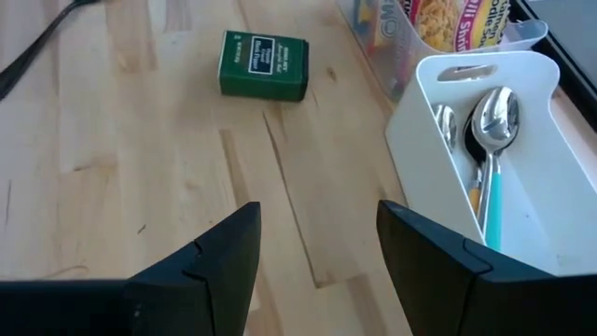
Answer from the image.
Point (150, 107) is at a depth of 278 mm.
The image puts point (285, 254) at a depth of 242 mm.
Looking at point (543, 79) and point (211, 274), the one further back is point (543, 79).
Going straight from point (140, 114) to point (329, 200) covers 187 mm.
